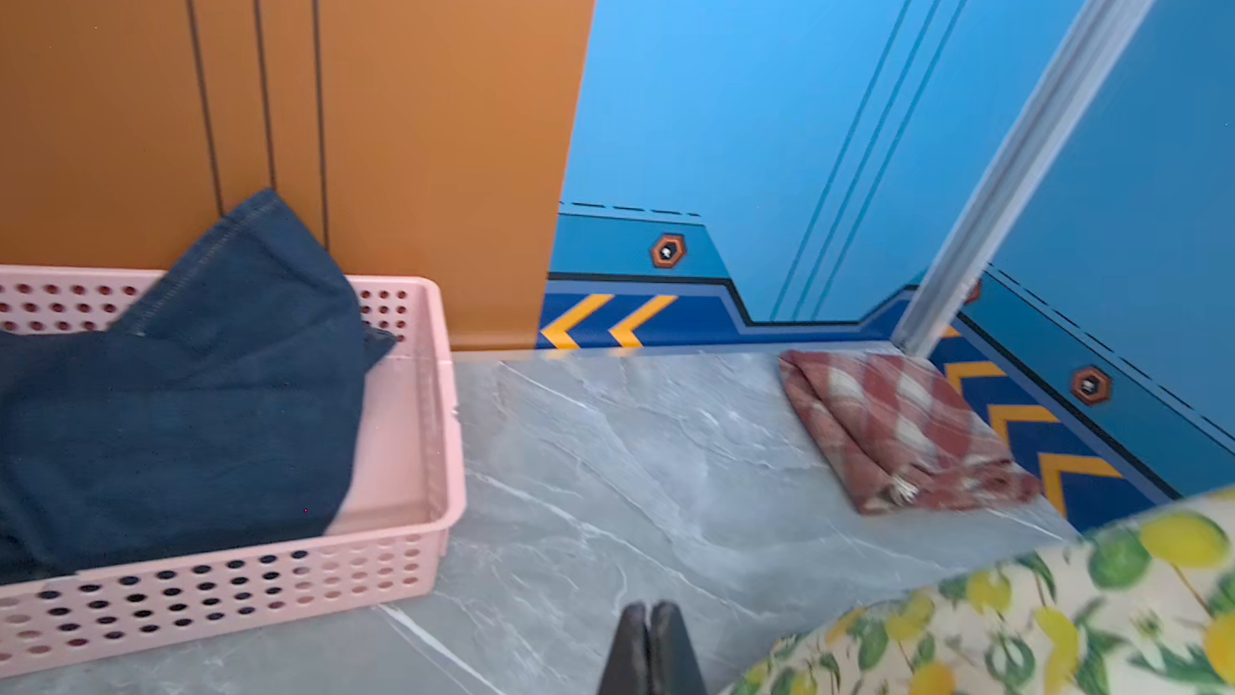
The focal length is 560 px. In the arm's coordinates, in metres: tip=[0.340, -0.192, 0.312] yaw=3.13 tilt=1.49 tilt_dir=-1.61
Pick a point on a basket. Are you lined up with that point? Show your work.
Basket: pixel (425, 545)
Going straight down, the gripper lands: below the picture
Gap right in the picture ~ -0.073 m
Gap up in the picture ~ 0.174 m
Picture right, in the arm's axes = (cos(yaw), sin(yaw)) = (cos(3.13), sin(3.13)) = (-1.000, 0.012)
Picture up, in the arm's axes = (-sin(yaw), cos(yaw)) = (-0.012, -1.000)
Move = gap right * picture right + gap up * picture up = -0.073 * (-1.000, 0.012) + 0.174 * (-0.012, -1.000) = (0.071, -0.175) m
Goal = tip + move = (0.340, -0.192) + (0.071, -0.175) = (0.411, -0.367) m
Length of the move = sqrt(0.071**2 + (-0.175)**2) = 0.189 m
Lined up (within 0.02 m)? 0.189 >= 0.02, so no
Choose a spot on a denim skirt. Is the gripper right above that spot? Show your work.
Denim skirt: pixel (129, 431)
Going straight down, the gripper lands: below the picture
Gap right in the picture ~ -0.269 m
Gap up in the picture ~ 0.218 m
Picture right, in the arm's axes = (cos(yaw), sin(yaw)) = (cos(3.13), sin(3.13)) = (-1.000, 0.012)
Picture up, in the arm's axes = (-sin(yaw), cos(yaw)) = (-0.012, -1.000)
Move = gap right * picture right + gap up * picture up = -0.269 * (-1.000, 0.012) + 0.218 * (-0.012, -1.000) = (0.266, -0.221) m
Goal = tip + move = (0.340, -0.192) + (0.266, -0.221) = (0.606, -0.413) m
Length of the move = sqrt(0.266**2 + (-0.221)**2) = 0.346 m
Lined up (within 0.02 m)? 0.346 >= 0.02, so no
